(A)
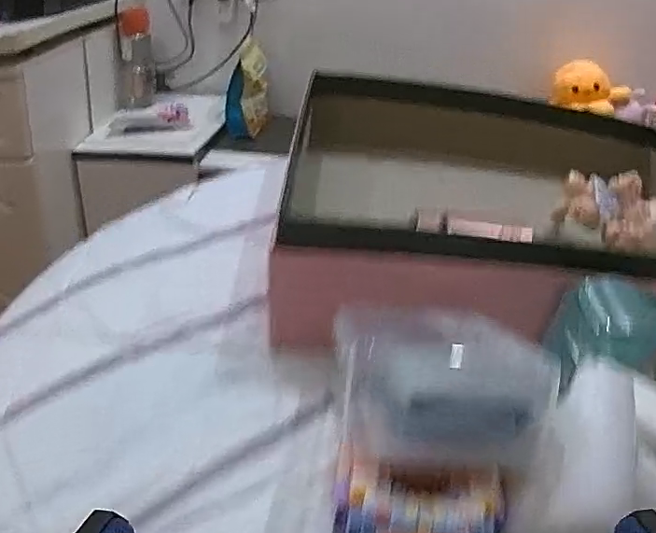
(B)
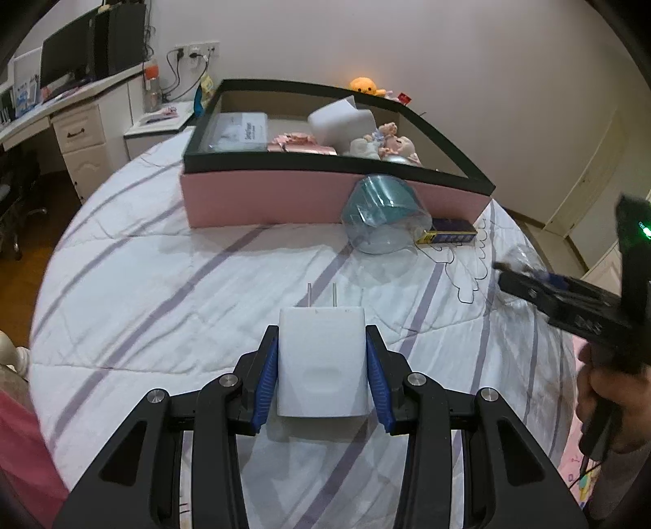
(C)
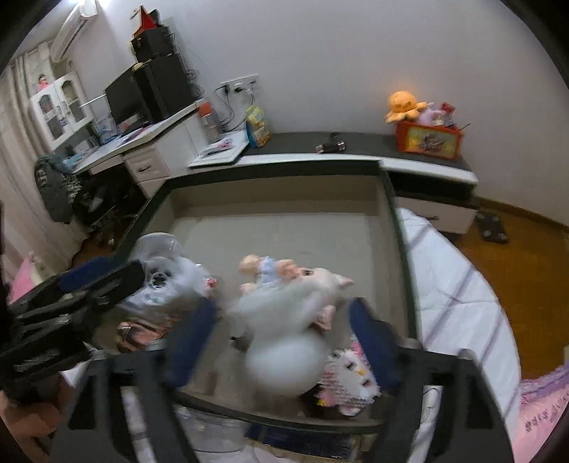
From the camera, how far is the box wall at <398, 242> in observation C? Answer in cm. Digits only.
14.8
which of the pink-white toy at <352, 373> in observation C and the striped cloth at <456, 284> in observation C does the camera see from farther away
striped cloth
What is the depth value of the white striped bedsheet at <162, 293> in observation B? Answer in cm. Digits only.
12.7
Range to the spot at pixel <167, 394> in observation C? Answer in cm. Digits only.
5.2
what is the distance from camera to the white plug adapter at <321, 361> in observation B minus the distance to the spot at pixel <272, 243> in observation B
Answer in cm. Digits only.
-7.0
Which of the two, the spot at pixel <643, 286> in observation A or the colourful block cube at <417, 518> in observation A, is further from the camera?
spot at pixel <643, 286> in observation A
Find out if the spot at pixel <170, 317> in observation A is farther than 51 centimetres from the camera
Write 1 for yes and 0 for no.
0
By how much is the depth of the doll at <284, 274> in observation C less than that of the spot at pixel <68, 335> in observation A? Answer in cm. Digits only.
8.0
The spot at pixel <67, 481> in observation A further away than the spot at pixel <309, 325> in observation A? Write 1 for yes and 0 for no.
0
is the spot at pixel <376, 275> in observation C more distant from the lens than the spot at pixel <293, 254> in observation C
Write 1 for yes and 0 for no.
0
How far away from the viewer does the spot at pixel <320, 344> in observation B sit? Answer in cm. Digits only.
10.3
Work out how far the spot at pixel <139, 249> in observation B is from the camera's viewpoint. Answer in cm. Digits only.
14.0
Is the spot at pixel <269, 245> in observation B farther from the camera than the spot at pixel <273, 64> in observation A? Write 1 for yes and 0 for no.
0
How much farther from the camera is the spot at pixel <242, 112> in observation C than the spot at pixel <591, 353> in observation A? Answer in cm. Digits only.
93.1
